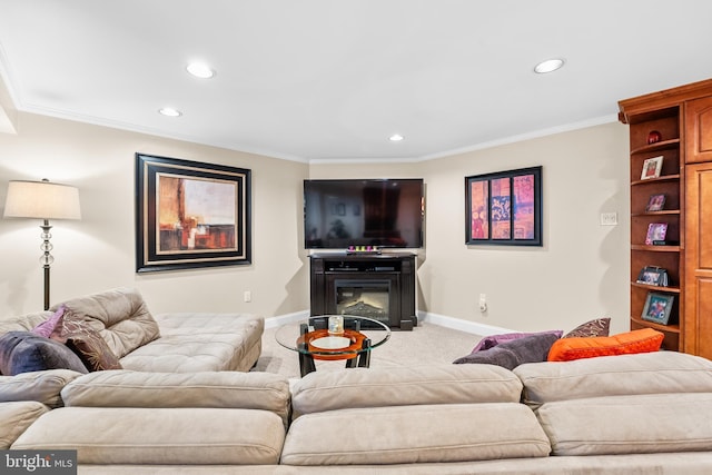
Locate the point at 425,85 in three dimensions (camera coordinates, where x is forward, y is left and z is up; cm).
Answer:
(223, -49, 108)

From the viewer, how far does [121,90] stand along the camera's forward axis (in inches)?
90.7

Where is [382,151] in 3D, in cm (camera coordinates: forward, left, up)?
(402, -33, 109)

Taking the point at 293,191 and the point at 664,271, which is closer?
the point at 664,271

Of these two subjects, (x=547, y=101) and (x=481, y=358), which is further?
(x=547, y=101)

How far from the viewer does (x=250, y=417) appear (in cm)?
82

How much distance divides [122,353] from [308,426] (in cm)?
176

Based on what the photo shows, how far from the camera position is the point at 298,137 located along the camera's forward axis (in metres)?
3.41

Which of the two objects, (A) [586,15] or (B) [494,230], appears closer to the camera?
(A) [586,15]

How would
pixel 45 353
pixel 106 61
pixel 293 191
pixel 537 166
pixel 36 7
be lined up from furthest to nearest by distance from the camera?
pixel 293 191 > pixel 537 166 > pixel 106 61 > pixel 36 7 > pixel 45 353

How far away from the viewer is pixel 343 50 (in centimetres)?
180

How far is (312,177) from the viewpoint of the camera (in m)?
4.38

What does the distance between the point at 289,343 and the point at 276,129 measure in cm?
210

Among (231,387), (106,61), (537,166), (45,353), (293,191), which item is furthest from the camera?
(293,191)

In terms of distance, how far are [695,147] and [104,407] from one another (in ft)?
11.8

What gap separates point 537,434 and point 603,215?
2.90 meters

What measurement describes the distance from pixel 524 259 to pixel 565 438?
9.71ft

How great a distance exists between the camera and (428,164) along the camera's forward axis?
4.25 meters

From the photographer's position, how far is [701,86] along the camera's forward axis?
2.20 m

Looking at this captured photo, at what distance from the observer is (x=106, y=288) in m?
2.91

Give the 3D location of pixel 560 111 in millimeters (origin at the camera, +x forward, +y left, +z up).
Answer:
(2771, -1801, 1109)

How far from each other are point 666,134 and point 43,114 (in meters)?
5.14

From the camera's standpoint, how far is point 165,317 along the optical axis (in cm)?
265
